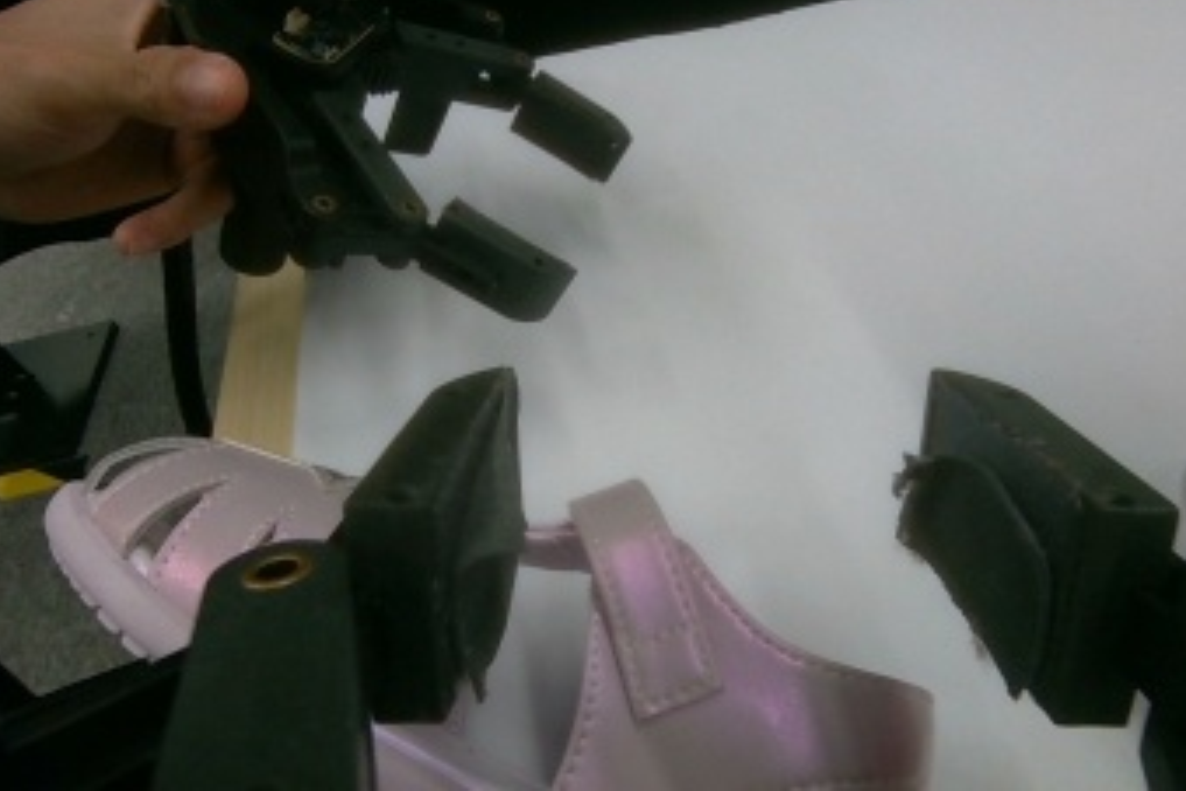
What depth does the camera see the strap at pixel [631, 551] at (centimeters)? 12.3cm
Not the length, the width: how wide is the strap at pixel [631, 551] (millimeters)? 13mm
